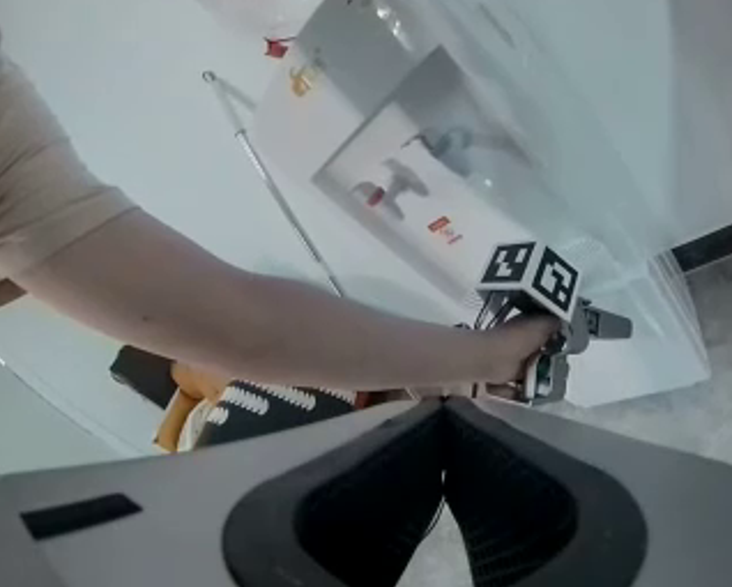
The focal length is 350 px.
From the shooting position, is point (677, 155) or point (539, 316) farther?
point (677, 155)

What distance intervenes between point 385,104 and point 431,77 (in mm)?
57

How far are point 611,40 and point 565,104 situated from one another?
13.1cm

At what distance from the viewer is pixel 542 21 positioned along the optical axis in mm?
371

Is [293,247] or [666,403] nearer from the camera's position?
[666,403]

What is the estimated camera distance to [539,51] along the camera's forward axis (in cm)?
40.4

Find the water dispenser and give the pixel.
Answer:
(438, 141)

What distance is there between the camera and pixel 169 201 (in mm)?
1254

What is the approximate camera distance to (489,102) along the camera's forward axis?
0.27m

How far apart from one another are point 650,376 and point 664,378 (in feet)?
0.09

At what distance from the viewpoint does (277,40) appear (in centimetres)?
37.4

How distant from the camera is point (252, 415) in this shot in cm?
98.4

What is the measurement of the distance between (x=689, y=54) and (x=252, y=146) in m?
0.86

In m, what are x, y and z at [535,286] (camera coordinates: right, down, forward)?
(0.153, -0.003, 0.295)

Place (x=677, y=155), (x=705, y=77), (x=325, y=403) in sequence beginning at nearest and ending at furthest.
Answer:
(x=705, y=77) < (x=677, y=155) < (x=325, y=403)

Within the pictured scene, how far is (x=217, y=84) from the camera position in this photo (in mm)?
717

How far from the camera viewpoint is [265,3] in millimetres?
352

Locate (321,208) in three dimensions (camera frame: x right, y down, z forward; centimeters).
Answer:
(-12.4, -22.3, 92.1)
